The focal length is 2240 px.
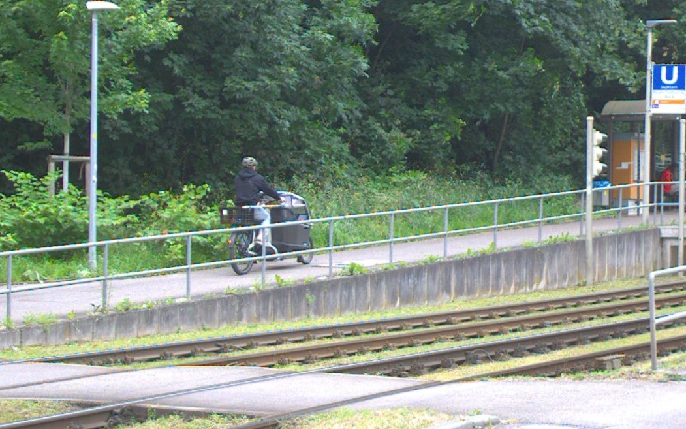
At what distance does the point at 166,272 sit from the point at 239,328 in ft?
4.60

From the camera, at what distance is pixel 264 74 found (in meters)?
40.3

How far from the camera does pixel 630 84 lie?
5783 cm

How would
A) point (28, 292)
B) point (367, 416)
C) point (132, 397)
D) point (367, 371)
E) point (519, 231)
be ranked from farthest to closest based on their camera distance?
1. point (519, 231)
2. point (28, 292)
3. point (367, 371)
4. point (132, 397)
5. point (367, 416)

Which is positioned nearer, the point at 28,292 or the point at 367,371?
the point at 367,371

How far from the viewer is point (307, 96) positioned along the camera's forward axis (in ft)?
141

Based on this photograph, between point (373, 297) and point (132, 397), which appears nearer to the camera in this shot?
point (132, 397)

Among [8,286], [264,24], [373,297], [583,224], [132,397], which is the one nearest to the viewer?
[132,397]

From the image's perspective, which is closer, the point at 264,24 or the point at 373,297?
the point at 373,297

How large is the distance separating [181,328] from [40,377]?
27.2 feet

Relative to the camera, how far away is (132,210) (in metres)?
35.7

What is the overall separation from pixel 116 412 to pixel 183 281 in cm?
1526

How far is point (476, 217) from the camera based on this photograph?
44331 mm

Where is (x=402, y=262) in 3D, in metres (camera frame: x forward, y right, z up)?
(35.05, 0.93, -0.74)

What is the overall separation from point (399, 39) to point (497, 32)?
2262mm

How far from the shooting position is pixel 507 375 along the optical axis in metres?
21.5

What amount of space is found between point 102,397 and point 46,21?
19.4 metres

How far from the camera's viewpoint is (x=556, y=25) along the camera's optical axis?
48089 mm

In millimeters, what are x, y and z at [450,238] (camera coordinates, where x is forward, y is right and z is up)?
(41896, 2009, -441)

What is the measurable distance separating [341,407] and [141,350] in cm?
695

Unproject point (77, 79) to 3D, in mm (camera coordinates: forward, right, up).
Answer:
(41092, -4851, 2435)

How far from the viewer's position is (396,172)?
46208mm

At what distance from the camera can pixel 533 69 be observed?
47622 millimetres
